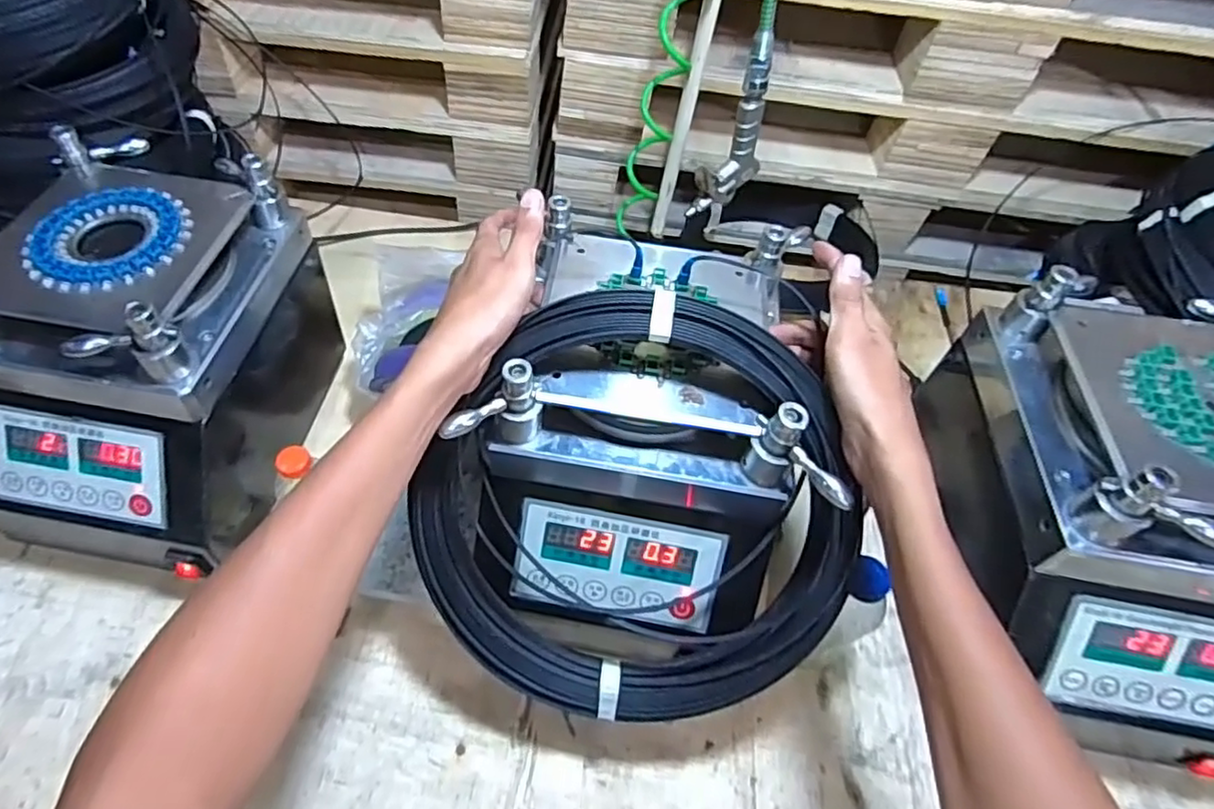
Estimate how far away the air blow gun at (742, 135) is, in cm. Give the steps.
Edges: (770, 30), (699, 213)
Physical size ≈ 18.8 cm
Size in pixels = √((770 − 699)² + (213 − 30)²) = 196 px
Focal length ≈ 660 px
Depth = focal length × physical size ÷ size in pixels = 660 × 18.8 ÷ 196 = 63.3 cm
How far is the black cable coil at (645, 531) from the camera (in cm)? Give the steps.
Edges: (407, 508), (863, 511)
Physical size ≈ 31.4 cm
Size in pixels = √((863 − 407)² + (511 − 508)²) = 456 px
Depth = focal length × physical size ÷ size in pixels = 660 × 31.4 ÷ 456 = 45.4 cm
